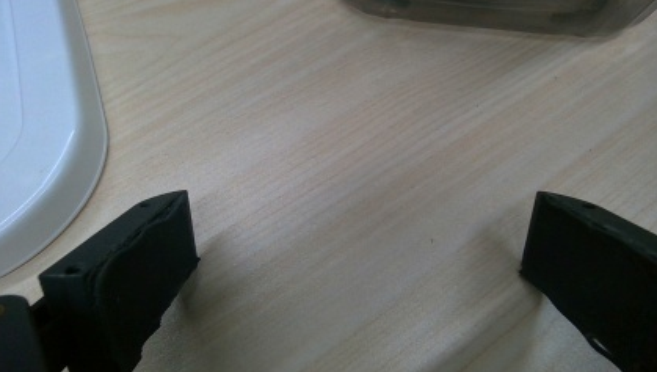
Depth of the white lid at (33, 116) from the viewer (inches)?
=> It's roughly 4.2 inches from the lens.
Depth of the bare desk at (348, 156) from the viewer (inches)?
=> It's roughly 4.5 inches from the lens.
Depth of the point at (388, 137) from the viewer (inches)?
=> It's roughly 4.7 inches from the lens.
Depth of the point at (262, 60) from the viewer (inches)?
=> It's roughly 5.3 inches from the lens.
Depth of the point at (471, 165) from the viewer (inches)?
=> It's roughly 4.5 inches from the lens.
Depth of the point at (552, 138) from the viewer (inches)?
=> It's roughly 4.7 inches from the lens.
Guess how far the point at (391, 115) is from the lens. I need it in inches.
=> 4.8 inches, roughly.
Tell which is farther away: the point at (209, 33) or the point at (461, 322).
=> The point at (209, 33), I'd say.
